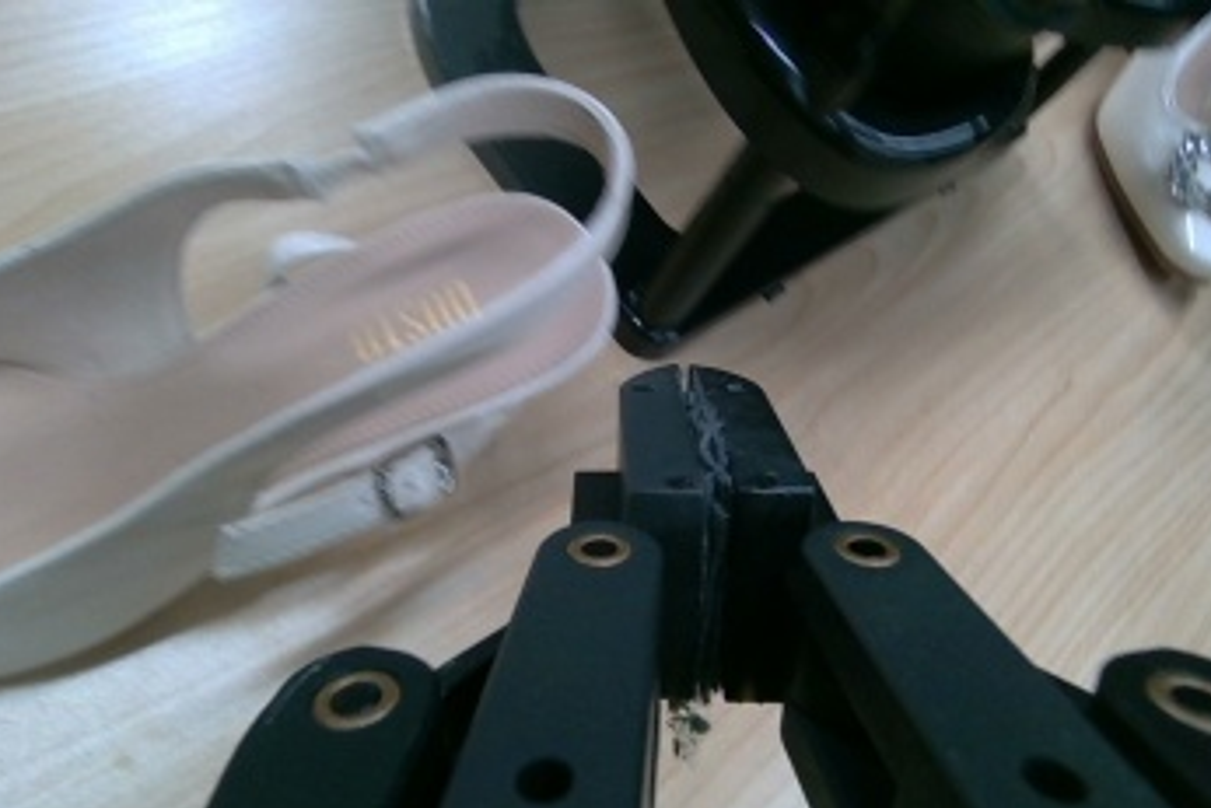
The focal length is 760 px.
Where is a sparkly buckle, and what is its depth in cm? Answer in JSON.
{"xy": [1209, 148], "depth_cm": 36.1}
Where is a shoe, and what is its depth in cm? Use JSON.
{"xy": [117, 459], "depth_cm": 17.7}
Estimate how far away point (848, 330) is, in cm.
29.3
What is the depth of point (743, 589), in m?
0.09
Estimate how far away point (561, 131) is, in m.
0.15
